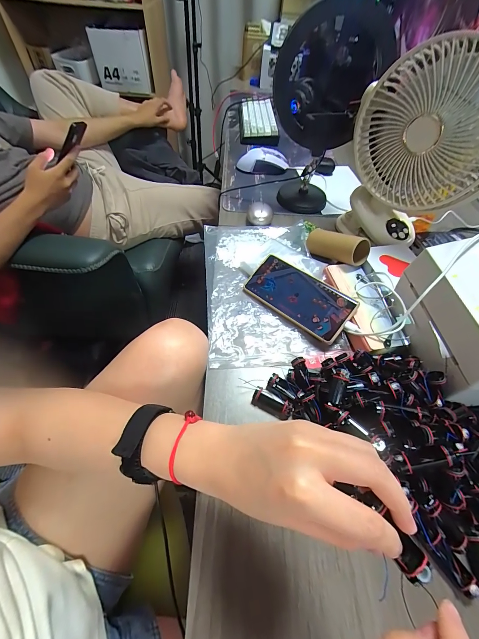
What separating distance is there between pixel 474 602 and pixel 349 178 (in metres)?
0.792

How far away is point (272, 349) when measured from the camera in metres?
0.387

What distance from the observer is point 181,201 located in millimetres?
1058

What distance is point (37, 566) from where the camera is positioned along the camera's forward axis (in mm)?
280

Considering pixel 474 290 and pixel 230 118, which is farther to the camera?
pixel 230 118

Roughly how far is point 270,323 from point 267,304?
3.3cm

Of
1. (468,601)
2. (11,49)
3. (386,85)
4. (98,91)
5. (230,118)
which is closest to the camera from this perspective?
(468,601)

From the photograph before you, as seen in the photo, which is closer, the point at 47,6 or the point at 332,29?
the point at 332,29

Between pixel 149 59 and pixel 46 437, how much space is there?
2107 millimetres

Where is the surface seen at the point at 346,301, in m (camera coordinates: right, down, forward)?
(0.151, -0.025, 0.392)

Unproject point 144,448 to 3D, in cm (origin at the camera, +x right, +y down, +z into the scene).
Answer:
(-7.7, 10.5, 22.5)

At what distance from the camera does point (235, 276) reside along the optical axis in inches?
18.50

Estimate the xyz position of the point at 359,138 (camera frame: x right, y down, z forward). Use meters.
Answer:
(0.194, -0.292, 0.448)

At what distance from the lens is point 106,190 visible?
918mm

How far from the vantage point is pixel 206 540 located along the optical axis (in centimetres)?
26.2

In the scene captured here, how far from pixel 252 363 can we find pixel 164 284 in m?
0.721

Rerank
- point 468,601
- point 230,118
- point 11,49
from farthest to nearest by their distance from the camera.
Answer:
point 11,49
point 230,118
point 468,601

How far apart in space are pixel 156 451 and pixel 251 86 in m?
1.443

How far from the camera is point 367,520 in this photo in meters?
0.149

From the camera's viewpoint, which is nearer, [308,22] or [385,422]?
[385,422]

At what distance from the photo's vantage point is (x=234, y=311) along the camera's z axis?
424mm

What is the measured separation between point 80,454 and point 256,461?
0.186 metres

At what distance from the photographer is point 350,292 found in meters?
0.414
